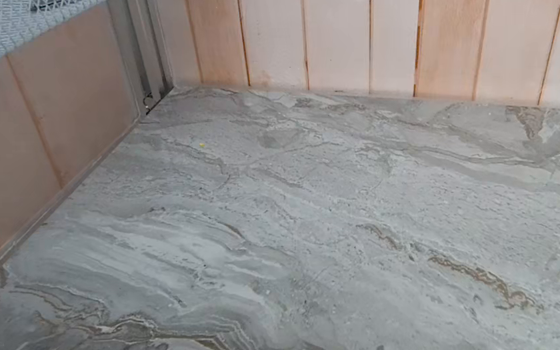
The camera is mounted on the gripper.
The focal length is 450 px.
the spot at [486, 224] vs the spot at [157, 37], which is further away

the spot at [157, 37]

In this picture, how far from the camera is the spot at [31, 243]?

~33.0 cm

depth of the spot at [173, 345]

~25.4 cm

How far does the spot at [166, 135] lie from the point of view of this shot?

~42.2 cm

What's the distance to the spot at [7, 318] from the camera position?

~28.6 cm

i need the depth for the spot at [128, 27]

~49.3 cm

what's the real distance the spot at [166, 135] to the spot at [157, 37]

~14.1 cm

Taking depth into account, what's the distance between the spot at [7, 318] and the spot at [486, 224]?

~28.5 cm

